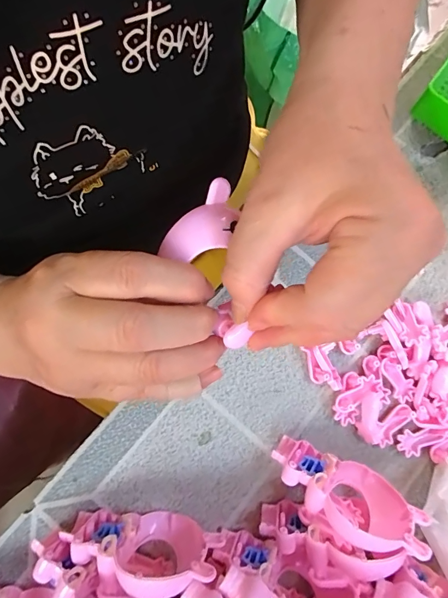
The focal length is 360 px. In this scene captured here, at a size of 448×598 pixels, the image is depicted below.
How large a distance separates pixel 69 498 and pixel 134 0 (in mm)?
298

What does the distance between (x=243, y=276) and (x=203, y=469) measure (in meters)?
0.186

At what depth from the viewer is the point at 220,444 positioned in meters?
0.276

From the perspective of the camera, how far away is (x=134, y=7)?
153 mm

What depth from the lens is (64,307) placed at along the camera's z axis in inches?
6.17

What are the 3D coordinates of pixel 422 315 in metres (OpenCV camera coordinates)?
(0.156, 0.013, 0.287)

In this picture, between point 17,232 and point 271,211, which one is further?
point 17,232

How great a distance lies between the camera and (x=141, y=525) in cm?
25.7

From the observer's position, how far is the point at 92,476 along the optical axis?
0.875 feet

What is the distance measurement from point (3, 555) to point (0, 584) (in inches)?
0.67

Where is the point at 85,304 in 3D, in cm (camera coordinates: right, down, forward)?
(-5.9, 0.2, 15.4)

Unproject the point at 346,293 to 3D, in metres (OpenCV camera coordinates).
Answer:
(0.044, -0.002, 0.131)

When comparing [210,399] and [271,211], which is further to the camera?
[210,399]

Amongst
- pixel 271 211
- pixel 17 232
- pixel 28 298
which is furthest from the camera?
pixel 17 232

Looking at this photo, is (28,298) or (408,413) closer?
(28,298)

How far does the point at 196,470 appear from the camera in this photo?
27.4cm

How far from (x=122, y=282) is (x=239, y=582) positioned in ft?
0.613

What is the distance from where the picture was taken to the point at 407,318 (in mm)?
290

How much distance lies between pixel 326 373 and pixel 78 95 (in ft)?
0.768

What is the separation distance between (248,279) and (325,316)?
0.115 ft

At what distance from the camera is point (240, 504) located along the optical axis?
0.893 ft

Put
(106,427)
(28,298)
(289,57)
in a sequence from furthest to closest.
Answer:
1. (289,57)
2. (106,427)
3. (28,298)

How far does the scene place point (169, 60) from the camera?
0.584ft
